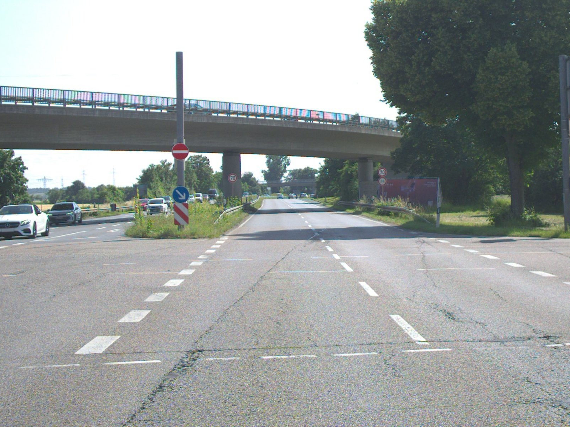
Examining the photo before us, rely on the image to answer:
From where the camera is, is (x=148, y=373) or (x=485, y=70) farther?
(x=485, y=70)

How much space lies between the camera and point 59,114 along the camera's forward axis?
72.8 meters

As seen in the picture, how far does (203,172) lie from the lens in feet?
140

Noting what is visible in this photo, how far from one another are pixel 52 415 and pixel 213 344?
3.96 metres

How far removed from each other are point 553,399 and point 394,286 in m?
11.0

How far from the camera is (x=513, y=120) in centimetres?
4981

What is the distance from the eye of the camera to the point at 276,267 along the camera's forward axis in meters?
25.7

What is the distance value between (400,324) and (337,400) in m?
5.11

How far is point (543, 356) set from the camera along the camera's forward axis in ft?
37.7

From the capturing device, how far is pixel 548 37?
163 ft

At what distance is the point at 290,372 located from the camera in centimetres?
1054

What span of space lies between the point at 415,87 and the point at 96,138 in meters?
32.3

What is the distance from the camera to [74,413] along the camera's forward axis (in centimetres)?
855

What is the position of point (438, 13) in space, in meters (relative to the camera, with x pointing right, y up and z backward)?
(6.53, 8.44, -51.75)

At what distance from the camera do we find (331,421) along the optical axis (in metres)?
8.21

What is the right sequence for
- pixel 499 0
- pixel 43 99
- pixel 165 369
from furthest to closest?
pixel 43 99
pixel 499 0
pixel 165 369

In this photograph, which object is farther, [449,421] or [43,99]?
[43,99]

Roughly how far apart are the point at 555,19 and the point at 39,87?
3172 cm

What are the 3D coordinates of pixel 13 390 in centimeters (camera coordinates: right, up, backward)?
(-211, -137, -954)

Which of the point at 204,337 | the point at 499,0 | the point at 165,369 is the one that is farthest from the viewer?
the point at 499,0

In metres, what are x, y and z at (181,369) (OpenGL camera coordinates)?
(-0.90, -1.34, -10.57)

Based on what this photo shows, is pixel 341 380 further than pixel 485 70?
No

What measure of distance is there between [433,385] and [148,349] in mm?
3284
